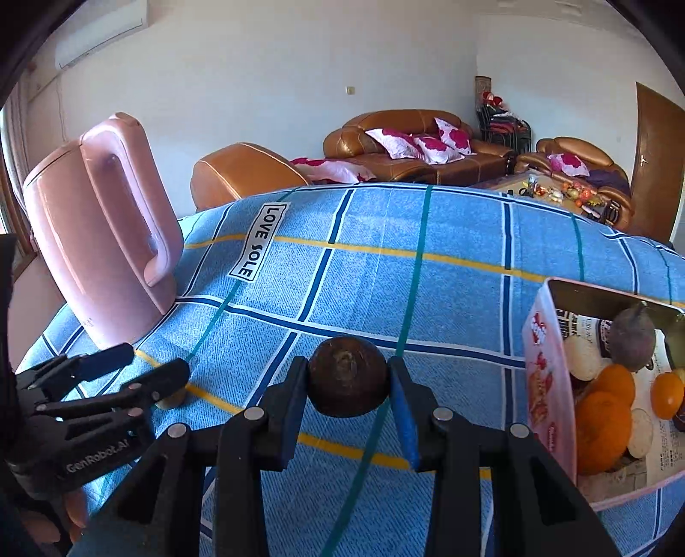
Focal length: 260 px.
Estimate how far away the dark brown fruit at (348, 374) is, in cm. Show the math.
Real size ≈ 3.5 cm
Opposite edges: (348, 336), (348, 417)
Apparent size = 417 − 336 = 81 px
Distance = focal length × real size / apparent size = 260 × 3.5 / 81 = 11.2 cm
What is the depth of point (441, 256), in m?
0.21
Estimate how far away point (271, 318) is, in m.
0.21
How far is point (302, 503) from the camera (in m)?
0.10
